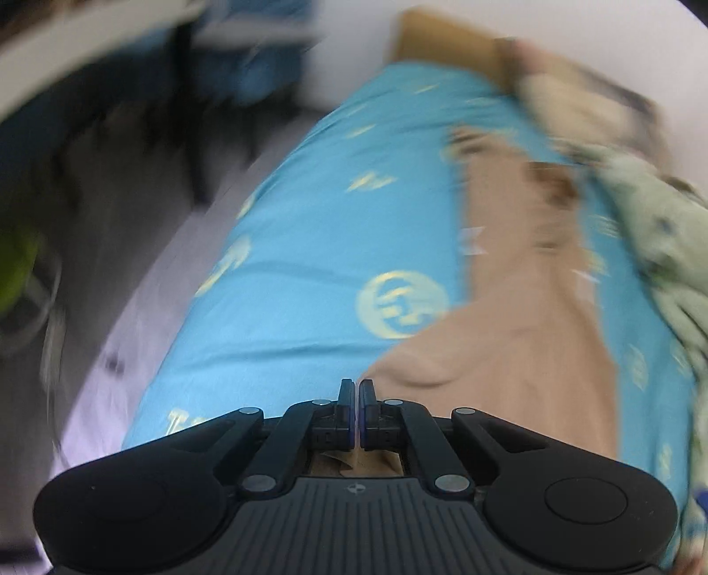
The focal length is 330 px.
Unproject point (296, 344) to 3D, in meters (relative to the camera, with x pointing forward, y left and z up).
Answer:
(0.254, 0.047, -0.028)

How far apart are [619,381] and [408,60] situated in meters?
0.999

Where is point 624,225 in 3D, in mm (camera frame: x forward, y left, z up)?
(510, -566, 175)

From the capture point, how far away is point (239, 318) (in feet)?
0.858

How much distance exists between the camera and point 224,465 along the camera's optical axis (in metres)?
0.067

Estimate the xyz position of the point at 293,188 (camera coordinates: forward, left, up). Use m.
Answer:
(0.364, 0.075, 0.141)

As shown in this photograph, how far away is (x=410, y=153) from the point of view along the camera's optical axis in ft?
1.446

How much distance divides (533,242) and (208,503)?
0.435 m

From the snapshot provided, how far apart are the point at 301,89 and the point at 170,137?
0.546 m

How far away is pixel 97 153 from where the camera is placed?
0.891 metres

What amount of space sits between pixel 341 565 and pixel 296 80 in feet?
4.641

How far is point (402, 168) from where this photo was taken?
0.413 m

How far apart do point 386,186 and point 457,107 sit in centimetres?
39.2

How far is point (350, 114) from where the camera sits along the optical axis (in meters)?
0.484

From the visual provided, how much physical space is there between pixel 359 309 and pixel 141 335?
22.81 inches

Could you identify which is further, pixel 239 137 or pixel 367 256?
pixel 239 137

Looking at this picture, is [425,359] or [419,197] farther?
[419,197]

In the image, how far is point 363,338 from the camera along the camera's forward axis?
270 mm

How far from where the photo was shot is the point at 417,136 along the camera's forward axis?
47.7 cm

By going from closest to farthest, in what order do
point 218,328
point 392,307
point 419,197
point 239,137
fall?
point 218,328
point 392,307
point 419,197
point 239,137

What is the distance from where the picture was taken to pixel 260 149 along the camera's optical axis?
3.347 feet

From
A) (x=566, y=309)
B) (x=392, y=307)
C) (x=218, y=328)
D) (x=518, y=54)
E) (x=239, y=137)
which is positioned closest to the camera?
(x=218, y=328)

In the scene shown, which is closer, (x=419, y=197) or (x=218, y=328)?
(x=218, y=328)
